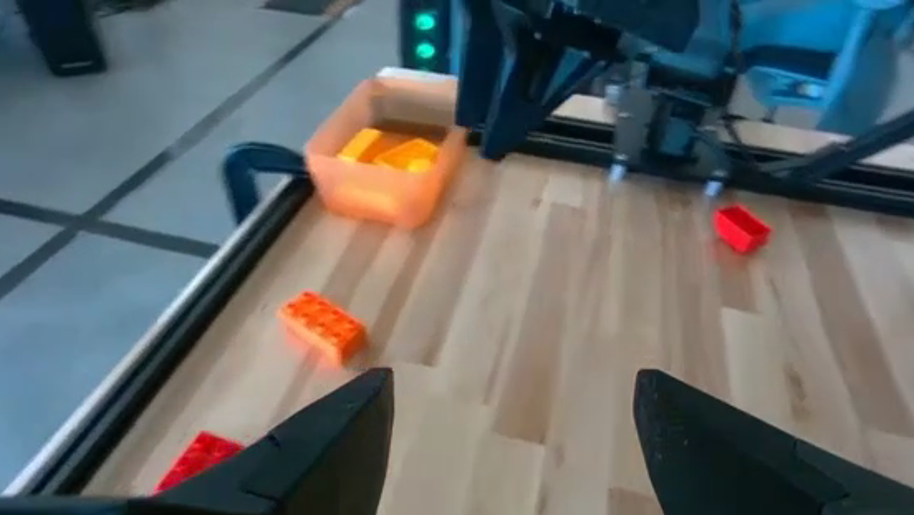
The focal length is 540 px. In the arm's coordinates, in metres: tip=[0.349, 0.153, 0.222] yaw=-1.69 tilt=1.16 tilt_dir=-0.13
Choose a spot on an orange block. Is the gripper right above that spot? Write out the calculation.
Orange block: pixel (327, 328)
Spot straight below the gripper: below the picture
Error right in the picture ~ -0.115 m
Error up in the picture ~ 0.211 m
Picture right, in the arm's axes = (cos(yaw), sin(yaw)) = (cos(-1.69), sin(-1.69)) = (-0.119, -0.993)
Picture up, in the arm's axes = (-sin(yaw), cos(yaw)) = (0.993, -0.119)
Move = error right * picture right + error up * picture up = -0.115 * (-0.119, -0.993) + 0.211 * (0.993, -0.119) = (0.223, 0.089) m
New position = tip + move = (0.349, 0.153) + (0.223, 0.089) = (0.572, 0.242) m
Length of the move = sqrt(0.223**2 + 0.089**2) = 0.240 m
Lined up (within 0.02 m)? 0.240 >= 0.02, so no
